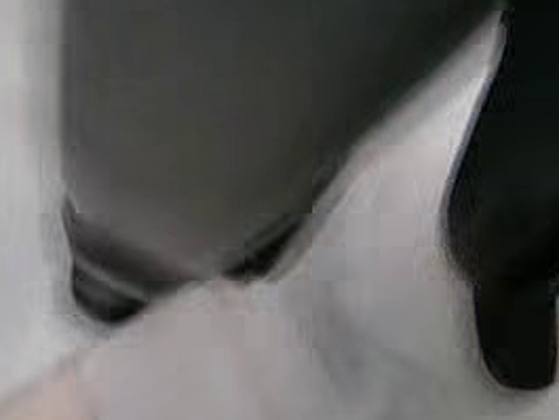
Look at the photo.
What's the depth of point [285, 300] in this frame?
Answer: 58.5 cm
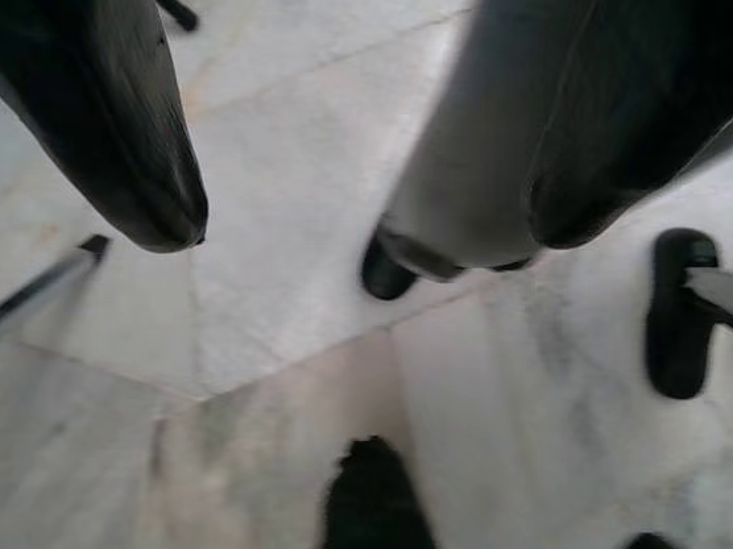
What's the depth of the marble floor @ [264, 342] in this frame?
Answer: 57.2 cm
